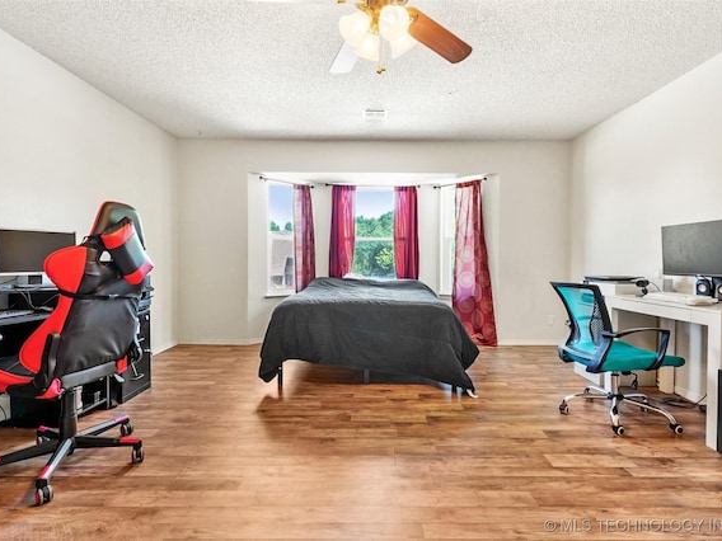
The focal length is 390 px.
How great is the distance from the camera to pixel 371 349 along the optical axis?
321cm

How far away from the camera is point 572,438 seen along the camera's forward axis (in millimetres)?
2329

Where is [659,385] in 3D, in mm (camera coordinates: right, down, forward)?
(2584, 996, 3290)

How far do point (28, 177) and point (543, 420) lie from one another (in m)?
4.00

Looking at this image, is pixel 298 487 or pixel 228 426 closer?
pixel 298 487

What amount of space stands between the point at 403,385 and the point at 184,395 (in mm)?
1794

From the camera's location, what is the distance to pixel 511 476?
75.6 inches

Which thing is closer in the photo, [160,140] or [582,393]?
[582,393]

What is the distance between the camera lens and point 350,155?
4.93m

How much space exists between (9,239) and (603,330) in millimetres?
3782

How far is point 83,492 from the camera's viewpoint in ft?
6.02

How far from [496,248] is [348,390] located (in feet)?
9.40

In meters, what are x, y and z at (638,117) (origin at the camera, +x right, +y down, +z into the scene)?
(2.66, -1.47, 3.64)

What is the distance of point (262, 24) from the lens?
2536mm

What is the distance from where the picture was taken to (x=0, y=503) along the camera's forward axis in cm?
175

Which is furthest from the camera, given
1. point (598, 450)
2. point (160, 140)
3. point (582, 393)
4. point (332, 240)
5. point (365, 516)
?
point (332, 240)

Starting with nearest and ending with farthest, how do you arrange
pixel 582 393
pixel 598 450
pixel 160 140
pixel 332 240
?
pixel 598 450 → pixel 582 393 → pixel 160 140 → pixel 332 240

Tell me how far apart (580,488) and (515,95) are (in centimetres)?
321

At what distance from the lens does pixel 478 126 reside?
4.39 metres

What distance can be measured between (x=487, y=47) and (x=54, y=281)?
2961 millimetres

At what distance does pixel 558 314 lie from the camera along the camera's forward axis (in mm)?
4901

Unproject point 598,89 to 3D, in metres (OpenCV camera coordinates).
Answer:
(2.12, -1.62, 3.41)

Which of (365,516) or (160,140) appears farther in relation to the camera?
(160,140)
